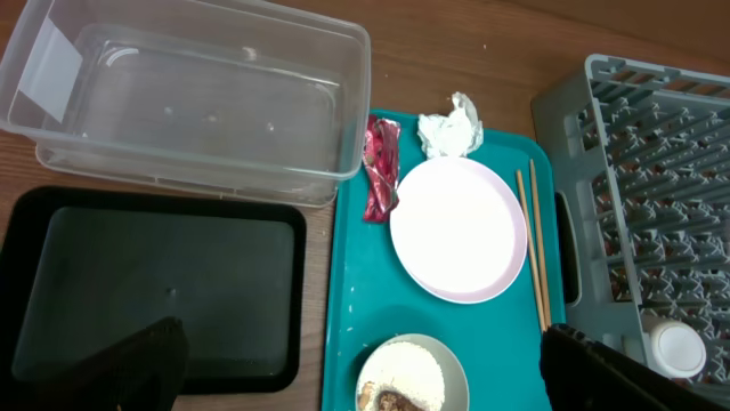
Prompt: Ignoring left-right and up-down, how far ahead of the fingers along the gripper's pointing direction is the bowl @ (452, 370)? A rough figure will do. Use a full sentence.
Response: For the fingertips to be even with the bowl @ (452, 370), the arm must advance 21 centimetres.

Prompt: which way to nudge the arm for the bowl @ (452, 370), left or right
Use a full sentence.
Response: From the hand's current position, the bowl @ (452, 370) is to the right.

Prompt: Please report the left/right offset of the crinkled red wrapper from the gripper. A rough figure will do. Use a full sentence.
Response: For the fingers to line up with the crinkled red wrapper, the hand should shift 2 centimetres to the right.

Prompt: Robot self-check: advance 30 centimetres in gripper direction; still short of the crinkled red wrapper? Return a boolean.
Response: True

